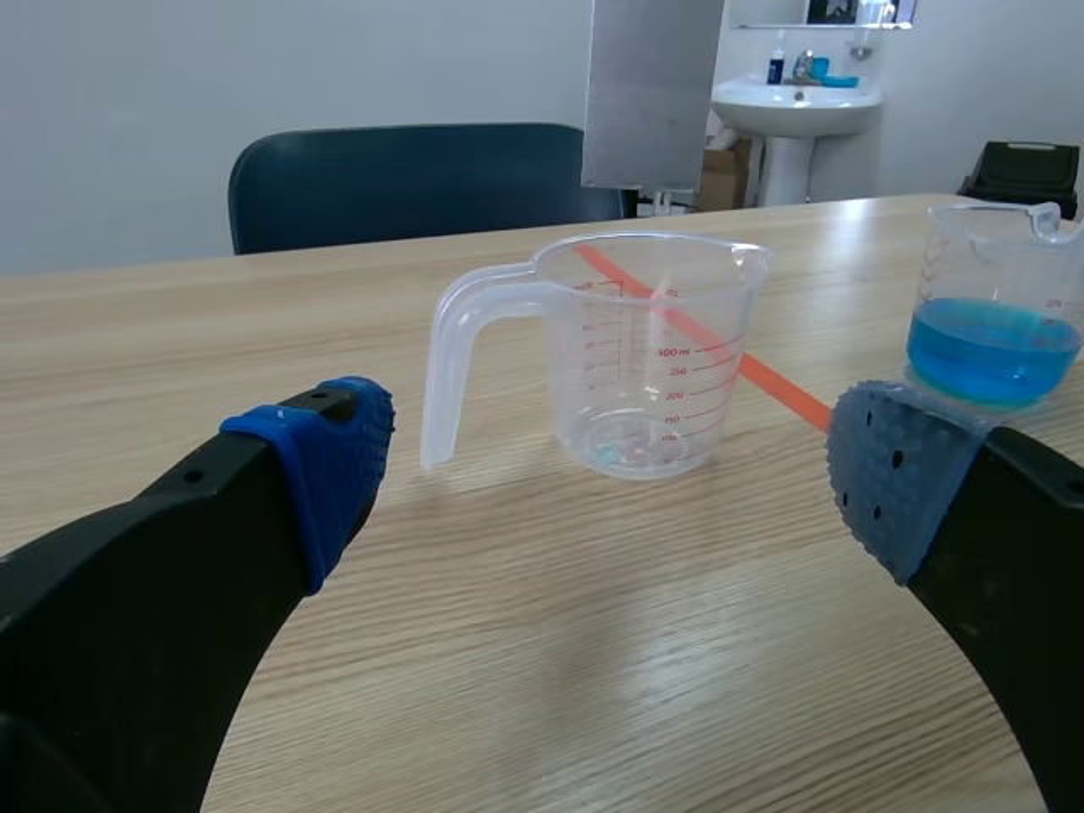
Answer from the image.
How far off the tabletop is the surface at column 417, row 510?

0 mm

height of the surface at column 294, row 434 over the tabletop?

120 mm

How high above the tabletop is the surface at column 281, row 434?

121 mm

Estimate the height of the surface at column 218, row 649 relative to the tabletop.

103 mm

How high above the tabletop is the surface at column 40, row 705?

119 mm

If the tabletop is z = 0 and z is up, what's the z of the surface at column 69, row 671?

119 mm

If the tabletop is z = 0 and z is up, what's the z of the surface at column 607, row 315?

80 mm

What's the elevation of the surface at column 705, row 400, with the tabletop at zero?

40 mm

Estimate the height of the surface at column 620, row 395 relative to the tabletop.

45 mm

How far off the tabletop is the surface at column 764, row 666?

0 mm

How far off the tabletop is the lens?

169 mm

